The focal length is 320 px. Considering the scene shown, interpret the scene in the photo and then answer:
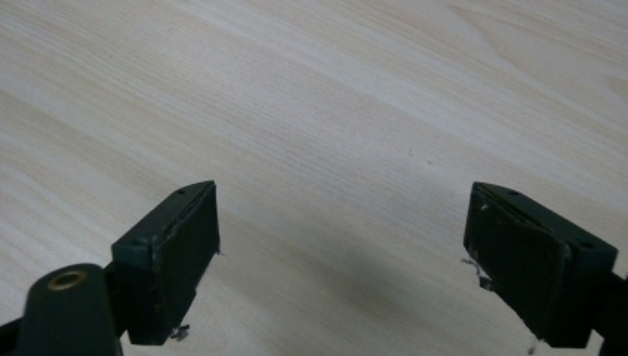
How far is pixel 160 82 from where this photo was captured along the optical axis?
0.16 metres

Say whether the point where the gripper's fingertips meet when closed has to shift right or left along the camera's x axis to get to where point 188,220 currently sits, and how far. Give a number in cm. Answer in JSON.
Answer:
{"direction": "left", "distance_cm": 3.9}

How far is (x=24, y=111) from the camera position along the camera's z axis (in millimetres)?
155

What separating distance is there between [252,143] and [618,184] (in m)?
0.17

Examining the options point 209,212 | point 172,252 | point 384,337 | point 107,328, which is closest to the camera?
point 107,328

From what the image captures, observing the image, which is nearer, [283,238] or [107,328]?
[107,328]

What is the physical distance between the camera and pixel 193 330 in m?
0.13

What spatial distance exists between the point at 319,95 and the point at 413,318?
0.11 meters

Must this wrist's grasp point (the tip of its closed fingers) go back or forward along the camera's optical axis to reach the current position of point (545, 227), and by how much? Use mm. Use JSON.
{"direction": "back", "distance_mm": 45}

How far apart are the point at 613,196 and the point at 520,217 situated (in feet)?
0.38

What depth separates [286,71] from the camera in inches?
6.37

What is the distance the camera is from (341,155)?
0.15m

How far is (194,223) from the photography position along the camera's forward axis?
0.08m

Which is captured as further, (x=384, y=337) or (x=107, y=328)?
(x=384, y=337)

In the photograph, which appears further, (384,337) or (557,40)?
(557,40)

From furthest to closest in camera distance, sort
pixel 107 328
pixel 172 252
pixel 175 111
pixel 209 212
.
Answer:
pixel 175 111
pixel 209 212
pixel 172 252
pixel 107 328

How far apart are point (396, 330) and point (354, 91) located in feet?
0.36

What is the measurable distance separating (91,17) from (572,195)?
256mm

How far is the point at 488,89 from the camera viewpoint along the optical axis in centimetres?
16.0

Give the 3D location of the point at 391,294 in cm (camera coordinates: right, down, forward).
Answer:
(3.3, 4.8, 13.4)

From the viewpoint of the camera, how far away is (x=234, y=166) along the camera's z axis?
0.487 feet

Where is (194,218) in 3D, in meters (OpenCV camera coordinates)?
(-0.030, 0.010, 0.081)

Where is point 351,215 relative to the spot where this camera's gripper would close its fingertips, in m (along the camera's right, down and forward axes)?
(0.008, 0.008, 0.031)

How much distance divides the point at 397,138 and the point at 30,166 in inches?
6.77

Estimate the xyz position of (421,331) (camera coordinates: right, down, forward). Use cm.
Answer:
(4.4, 6.2, 13.0)

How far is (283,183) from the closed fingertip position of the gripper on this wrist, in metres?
0.04

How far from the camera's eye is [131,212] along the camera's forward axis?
14.3 centimetres
